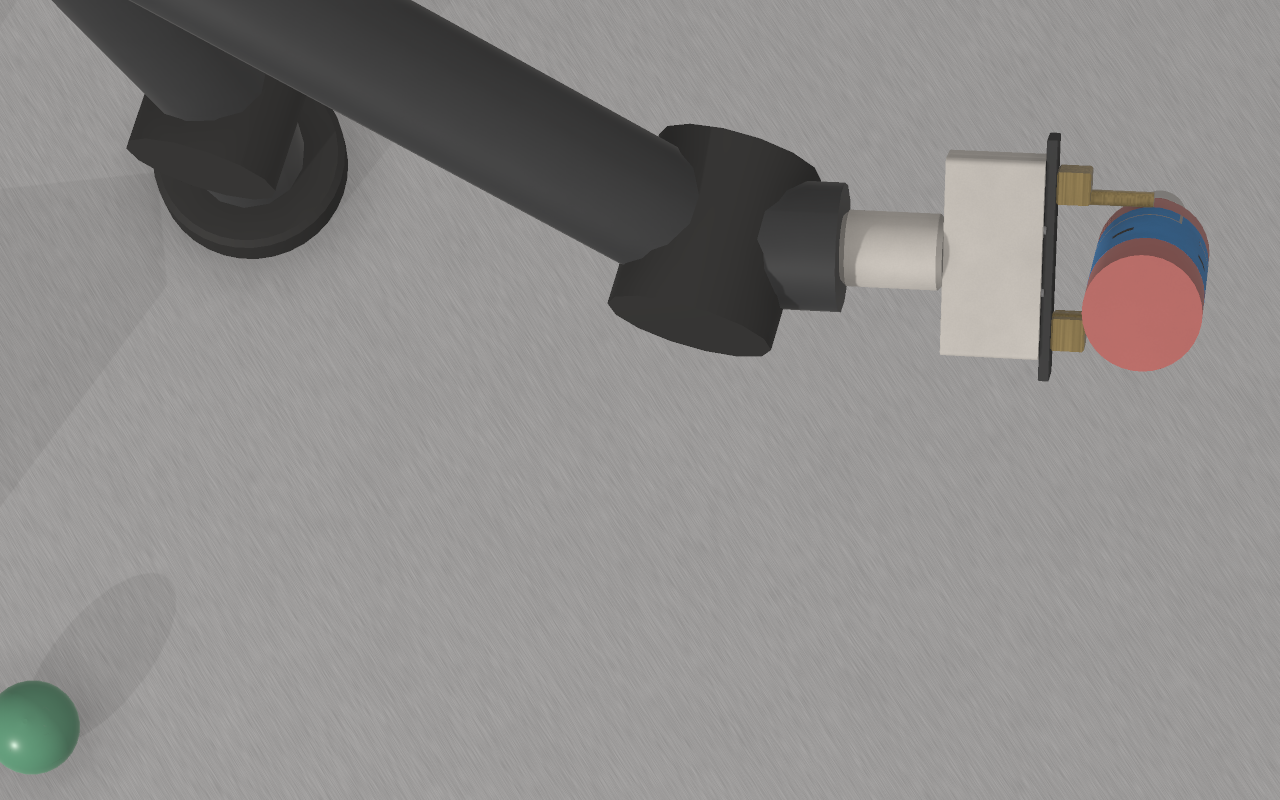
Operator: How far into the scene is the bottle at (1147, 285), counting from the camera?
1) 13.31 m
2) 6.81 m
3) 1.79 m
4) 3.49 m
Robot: 3
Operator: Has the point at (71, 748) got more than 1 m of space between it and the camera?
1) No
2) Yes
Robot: 2
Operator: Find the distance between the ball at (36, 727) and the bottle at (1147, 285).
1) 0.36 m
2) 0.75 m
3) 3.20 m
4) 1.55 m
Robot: 2
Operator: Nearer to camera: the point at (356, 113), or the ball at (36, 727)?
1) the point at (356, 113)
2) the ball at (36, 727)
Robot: 1
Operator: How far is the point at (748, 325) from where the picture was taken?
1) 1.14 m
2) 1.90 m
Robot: 2
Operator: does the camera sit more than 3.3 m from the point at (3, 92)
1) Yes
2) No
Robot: 2
